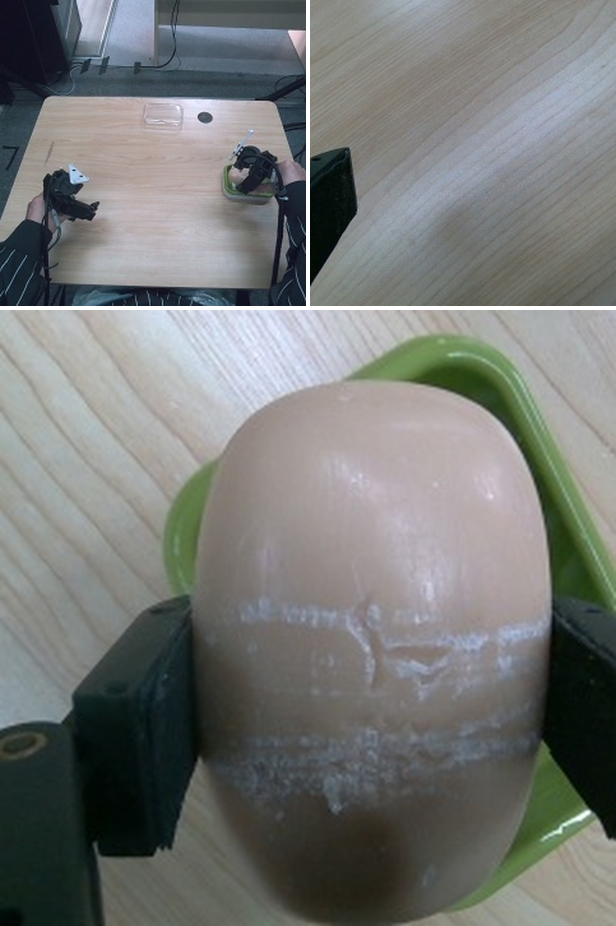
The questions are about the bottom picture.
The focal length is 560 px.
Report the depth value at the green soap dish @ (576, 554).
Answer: 13.8 cm.
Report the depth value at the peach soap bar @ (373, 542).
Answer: 7.1 cm.
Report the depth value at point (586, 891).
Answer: 19.9 cm.
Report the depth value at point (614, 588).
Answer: 13.7 cm.
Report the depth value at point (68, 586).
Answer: 15.2 cm.
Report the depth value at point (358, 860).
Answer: 7.9 cm.
